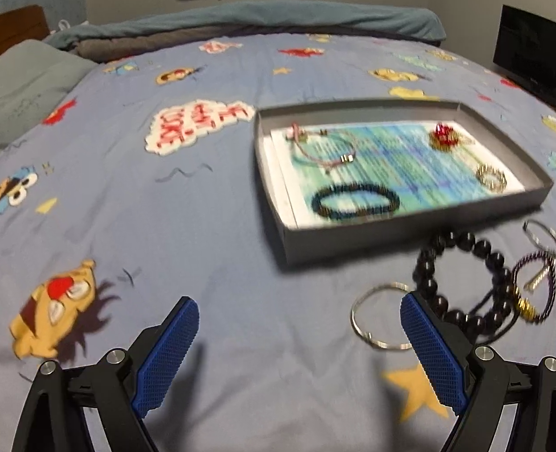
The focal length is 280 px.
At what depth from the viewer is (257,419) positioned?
11.2 centimetres

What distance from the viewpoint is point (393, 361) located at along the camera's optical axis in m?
0.13

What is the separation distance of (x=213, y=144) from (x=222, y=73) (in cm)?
32.0

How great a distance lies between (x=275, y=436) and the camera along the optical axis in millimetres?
106

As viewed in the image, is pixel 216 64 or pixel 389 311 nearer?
pixel 389 311

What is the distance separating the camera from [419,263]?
167mm

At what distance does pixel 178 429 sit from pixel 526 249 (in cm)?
28.5

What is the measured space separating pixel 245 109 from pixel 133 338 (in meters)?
0.32

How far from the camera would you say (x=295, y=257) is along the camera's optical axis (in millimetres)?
177

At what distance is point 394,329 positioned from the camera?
0.470ft

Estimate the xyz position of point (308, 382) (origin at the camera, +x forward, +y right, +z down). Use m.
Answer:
(0.127, 0.015, 0.082)

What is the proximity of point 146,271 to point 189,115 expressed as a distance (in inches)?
9.98

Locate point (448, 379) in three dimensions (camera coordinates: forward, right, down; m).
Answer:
(0.061, 0.050, 0.047)

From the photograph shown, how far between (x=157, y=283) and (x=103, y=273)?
0.172 ft

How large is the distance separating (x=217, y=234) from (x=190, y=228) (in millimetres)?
24

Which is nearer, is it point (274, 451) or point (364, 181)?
point (274, 451)

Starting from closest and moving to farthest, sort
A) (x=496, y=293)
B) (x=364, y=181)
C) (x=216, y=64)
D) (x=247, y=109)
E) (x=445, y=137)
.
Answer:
1. (x=496, y=293)
2. (x=364, y=181)
3. (x=445, y=137)
4. (x=247, y=109)
5. (x=216, y=64)

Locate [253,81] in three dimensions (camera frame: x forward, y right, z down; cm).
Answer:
(45.8, -5.0, -26.6)

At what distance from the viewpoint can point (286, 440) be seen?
0.341 ft

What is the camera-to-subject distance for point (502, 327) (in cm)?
12.7

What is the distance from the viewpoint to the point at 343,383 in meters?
0.12

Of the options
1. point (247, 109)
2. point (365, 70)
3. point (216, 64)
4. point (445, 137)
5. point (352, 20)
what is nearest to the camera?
point (445, 137)

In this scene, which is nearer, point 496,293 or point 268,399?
point 268,399
